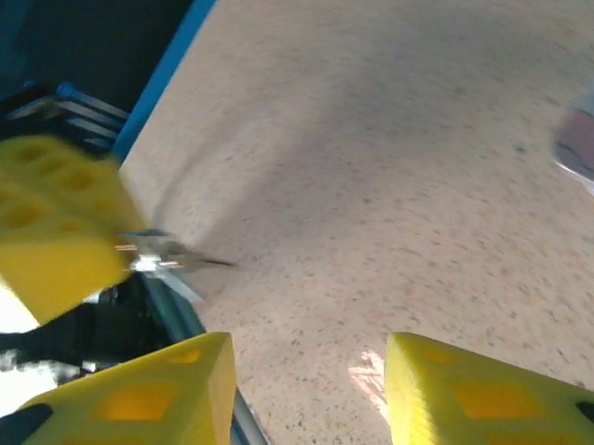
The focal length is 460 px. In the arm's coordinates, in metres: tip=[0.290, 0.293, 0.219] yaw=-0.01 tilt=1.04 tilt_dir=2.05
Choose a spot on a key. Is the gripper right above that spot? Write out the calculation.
Key: at (184, 261)
Going straight down, the gripper lands at: (559, 367)
Error right in the image ≈ -0.055 m
Error up in the image ≈ 0.030 m
Image right, in the arm's axes = (cos(yaw), sin(yaw)) = (cos(-0.01), sin(-0.01)) = (1.000, -0.010)
Image up, in the arm's axes = (-sin(yaw), cos(yaw)) = (0.010, 1.000)
Move = error right · image right + error up · image up = -0.055 · (1.000, -0.010) + 0.030 · (0.010, 1.000) = (-0.055, 0.031) m
Goal = tip + move = (0.290, 0.293) + (-0.055, 0.031) = (0.235, 0.324) m
Distance to move = √((-0.055)² + 0.031²) = 0.063 m
Lined up (within 0.02 m)? 0.063 ≥ 0.02, so no
